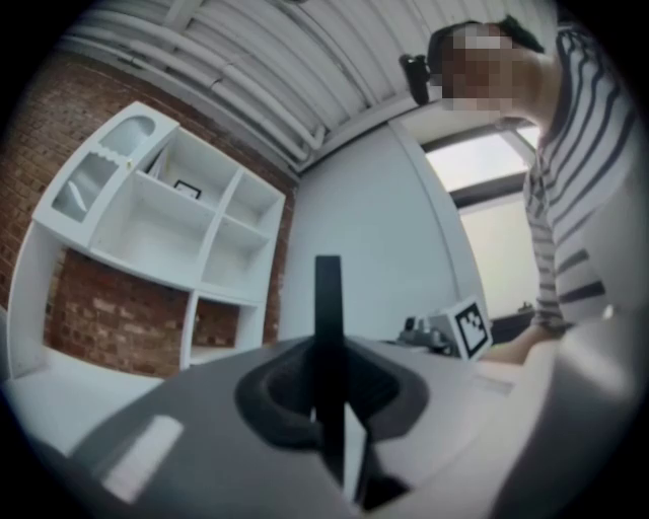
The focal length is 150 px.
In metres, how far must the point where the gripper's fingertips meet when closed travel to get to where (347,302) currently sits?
0.60

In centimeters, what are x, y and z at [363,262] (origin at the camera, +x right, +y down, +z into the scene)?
(17.6, 0.7, 70.7)

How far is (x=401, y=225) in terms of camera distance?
2.119ft

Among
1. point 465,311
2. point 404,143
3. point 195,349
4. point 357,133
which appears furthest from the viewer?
point 357,133

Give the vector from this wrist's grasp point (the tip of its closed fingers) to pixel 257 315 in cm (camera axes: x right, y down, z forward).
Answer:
(-29.2, 17.5, 47.3)

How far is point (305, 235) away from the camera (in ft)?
3.41

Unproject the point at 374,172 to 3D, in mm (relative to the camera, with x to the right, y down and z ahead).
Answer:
(299, -539, 844)

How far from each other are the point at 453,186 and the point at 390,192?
1.671 feet

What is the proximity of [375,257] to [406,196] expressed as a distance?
34.8 cm

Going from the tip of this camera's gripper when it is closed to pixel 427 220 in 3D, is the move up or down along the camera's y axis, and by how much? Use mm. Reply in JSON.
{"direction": "up", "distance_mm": 225}

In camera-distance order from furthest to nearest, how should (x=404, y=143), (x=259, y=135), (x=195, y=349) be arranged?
1. (x=259, y=135)
2. (x=404, y=143)
3. (x=195, y=349)

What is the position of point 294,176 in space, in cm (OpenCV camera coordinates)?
(-29.7, -79.7, 133.9)

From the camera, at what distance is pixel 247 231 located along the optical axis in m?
0.63

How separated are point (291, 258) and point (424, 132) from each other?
1.49m

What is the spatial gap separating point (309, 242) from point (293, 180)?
2.455 ft

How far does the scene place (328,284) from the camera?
0.354 ft

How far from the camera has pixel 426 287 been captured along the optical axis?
19.91 inches

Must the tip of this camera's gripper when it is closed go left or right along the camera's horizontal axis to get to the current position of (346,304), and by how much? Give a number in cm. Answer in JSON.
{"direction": "right", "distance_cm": 8.6}

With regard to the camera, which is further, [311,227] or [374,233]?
[311,227]

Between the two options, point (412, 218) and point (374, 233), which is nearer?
point (412, 218)

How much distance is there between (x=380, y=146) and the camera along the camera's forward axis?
0.89 metres

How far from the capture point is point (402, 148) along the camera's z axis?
0.77 metres

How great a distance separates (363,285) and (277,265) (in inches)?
24.21

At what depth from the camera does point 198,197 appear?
1.988ft

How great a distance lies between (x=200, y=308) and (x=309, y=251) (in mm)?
683

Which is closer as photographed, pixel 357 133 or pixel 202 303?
pixel 202 303

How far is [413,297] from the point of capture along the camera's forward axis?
1.719 ft
